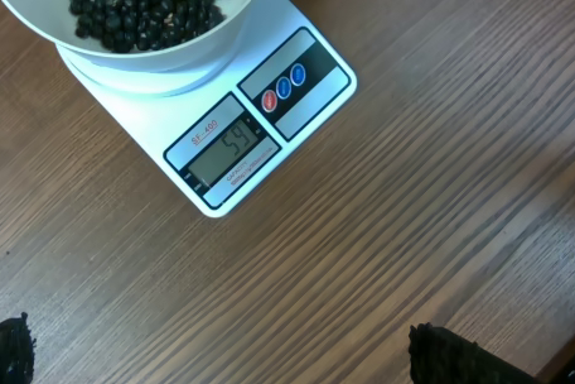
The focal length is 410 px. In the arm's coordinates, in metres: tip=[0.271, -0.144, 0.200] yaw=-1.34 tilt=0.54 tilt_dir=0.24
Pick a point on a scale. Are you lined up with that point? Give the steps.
Scale: at (319, 90)
Going straight down, the gripper lands at: (233, 267)
Offset right in the image ≈ 0.062 m
Offset up in the image ≈ 0.129 m
Image right, in the arm's axes = (cos(yaw), sin(yaw)) = (cos(-1.34), sin(-1.34)) = (0.229, -0.973)
Image up, in the arm's axes = (-sin(yaw), cos(yaw)) = (0.973, 0.229)
Move = offset right * image right + offset up * image up = 0.062 * (0.229, -0.973) + 0.129 * (0.973, 0.229) = (0.140, -0.031) m
New position = tip + move = (0.271, -0.144) + (0.140, -0.031) = (0.411, -0.175) m
Distance to move = sqrt(0.140^2 + (-0.031)^2) = 0.143 m
Lined up (within 0.02 m)? 0.143 >= 0.02, so no
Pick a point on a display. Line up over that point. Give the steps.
Display: at (233, 144)
Going straight down, the gripper lands at: (233, 267)
Offset right in the image ≈ 0.000 m
Offset up in the image ≈ 0.088 m
Image right, in the arm's axes = (cos(yaw), sin(yaw)) = (cos(-1.34), sin(-1.34)) = (0.229, -0.973)
Image up, in the arm's axes = (-sin(yaw), cos(yaw)) = (0.973, 0.229)
Move = offset right * image right + offset up * image up = 0.000 * (0.229, -0.973) + 0.088 * (0.973, 0.229) = (0.086, 0.020) m
New position = tip + move = (0.271, -0.144) + (0.086, 0.020) = (0.357, -0.124) m
Distance to move = sqrt(0.086^2 + 0.020^2) = 0.088 m
Lined up before moving (within 0.02 m)? 0.088 >= 0.02, so no
